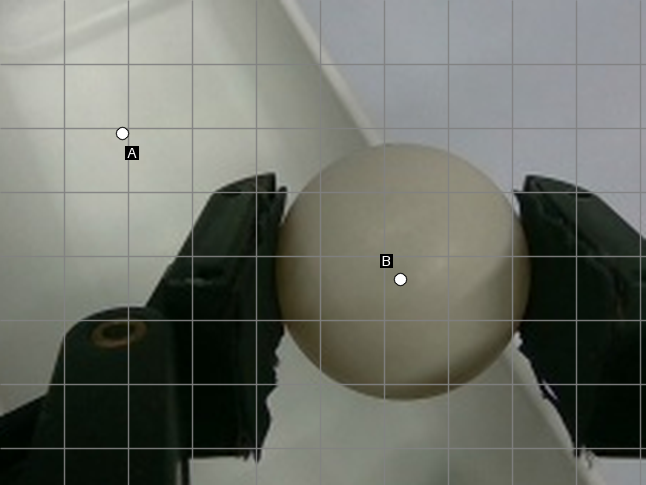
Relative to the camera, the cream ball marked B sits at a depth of 0.073 m.
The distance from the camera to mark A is 0.241 m.
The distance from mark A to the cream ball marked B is 0.195 m.
